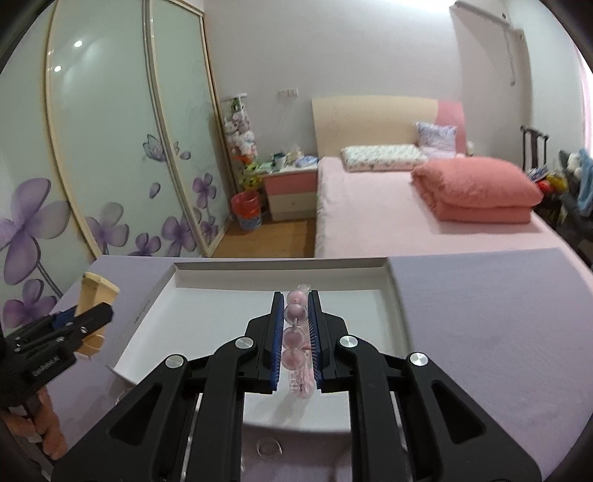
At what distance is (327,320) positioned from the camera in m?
0.091

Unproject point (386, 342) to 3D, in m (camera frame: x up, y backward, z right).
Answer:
(-0.103, -0.204, 0.092)

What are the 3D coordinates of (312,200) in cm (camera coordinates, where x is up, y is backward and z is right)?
(33.8, -189.2, 13.5)

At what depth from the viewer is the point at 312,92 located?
1703 millimetres

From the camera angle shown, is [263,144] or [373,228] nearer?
[373,228]

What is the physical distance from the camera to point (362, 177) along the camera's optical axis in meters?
1.472

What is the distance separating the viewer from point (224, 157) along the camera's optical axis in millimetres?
2035

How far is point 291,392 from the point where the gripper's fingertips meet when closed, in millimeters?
116

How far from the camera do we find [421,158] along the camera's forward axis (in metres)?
1.432

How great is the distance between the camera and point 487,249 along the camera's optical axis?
0.709 m

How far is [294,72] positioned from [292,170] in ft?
3.022

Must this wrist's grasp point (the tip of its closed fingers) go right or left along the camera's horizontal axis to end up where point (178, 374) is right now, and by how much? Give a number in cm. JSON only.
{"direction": "left", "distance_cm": 3.7}

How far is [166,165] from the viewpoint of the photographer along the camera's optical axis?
1.259 m

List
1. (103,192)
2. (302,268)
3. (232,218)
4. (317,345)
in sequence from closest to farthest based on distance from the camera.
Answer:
(317,345)
(302,268)
(103,192)
(232,218)

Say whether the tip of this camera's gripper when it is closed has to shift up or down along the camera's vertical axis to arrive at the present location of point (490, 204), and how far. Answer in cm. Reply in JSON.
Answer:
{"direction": "up", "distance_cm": 20.6}

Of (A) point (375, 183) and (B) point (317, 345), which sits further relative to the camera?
(A) point (375, 183)

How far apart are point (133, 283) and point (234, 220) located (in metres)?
1.868

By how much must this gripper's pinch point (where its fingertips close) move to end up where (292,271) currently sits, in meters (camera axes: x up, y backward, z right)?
(-0.005, -0.178, -0.005)

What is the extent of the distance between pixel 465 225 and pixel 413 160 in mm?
774

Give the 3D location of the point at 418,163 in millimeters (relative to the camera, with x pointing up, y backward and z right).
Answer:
(566, -1441, 895)

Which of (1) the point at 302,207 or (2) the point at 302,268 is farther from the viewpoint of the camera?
(1) the point at 302,207

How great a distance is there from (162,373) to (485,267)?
0.392 m

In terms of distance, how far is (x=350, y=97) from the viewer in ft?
5.392

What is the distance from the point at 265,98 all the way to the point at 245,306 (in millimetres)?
2028

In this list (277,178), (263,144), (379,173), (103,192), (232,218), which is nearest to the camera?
(103,192)

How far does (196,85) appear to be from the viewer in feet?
4.813

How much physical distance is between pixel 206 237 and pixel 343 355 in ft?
5.854
